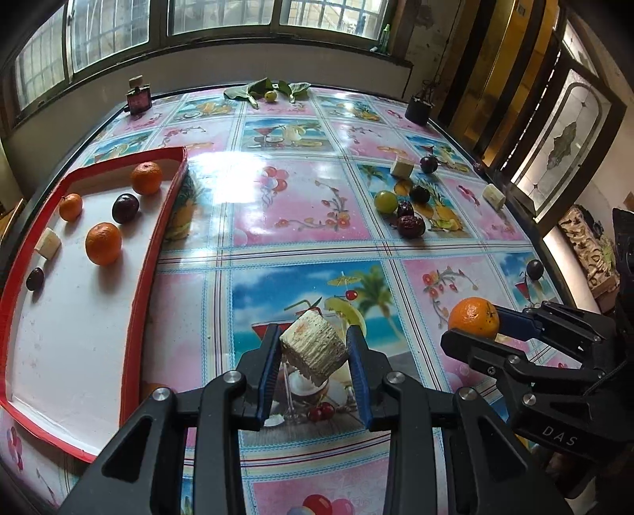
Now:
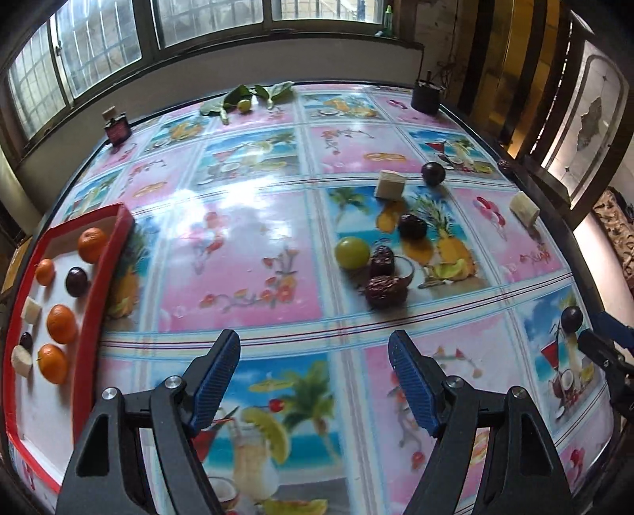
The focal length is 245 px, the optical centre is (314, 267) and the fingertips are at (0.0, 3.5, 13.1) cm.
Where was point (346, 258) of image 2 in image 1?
[383, 204]
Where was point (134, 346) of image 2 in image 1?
[205, 259]
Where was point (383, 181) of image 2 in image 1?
[399, 163]
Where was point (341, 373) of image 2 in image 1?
[392, 274]
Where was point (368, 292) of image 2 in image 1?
[400, 225]
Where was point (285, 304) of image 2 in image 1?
[344, 229]
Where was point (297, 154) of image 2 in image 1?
[327, 138]
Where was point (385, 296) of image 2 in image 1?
[413, 227]
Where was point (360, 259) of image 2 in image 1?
[392, 206]
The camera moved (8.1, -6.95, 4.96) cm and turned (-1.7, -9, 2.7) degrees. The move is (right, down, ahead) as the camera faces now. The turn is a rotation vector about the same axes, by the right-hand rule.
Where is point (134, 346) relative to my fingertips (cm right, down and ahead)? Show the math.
Match in image 1: (205, 259)
Lens distortion: too large to triangulate
Depth by eye ~ 14.4 cm
Right of the camera ~ -14.0 cm
Down from the camera ~ 6.1 cm
From the fingertips = (right, down, depth) - fingertips = (-14.0, 6.1, 14.4) - (0.0, 3.5, 13.1) = (-14.0, 2.6, 1.3) cm
Between the fingers? no
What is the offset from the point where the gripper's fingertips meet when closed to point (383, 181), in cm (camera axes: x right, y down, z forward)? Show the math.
Match in image 1: (399, 163)
Lens distortion: too large to triangulate
Depth by eye ~ 20.2 cm
Right of the camera ~ 6.1 cm
Down from the camera ~ -7.7 cm
From the fingertips = (right, down, depth) - fingertips = (6.1, -7.7, 20.2) - (0.0, 3.5, 13.1) = (6.1, -11.2, 7.1) cm
Between the fingers? no
